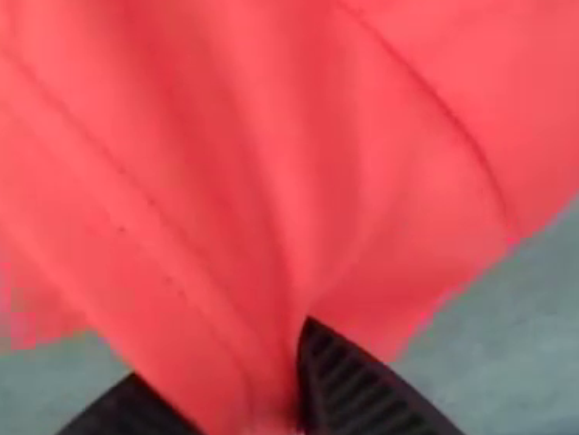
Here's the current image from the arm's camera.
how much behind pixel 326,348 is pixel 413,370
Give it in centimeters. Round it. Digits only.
12
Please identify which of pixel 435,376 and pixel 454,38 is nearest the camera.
pixel 454,38
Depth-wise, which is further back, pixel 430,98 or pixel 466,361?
pixel 466,361
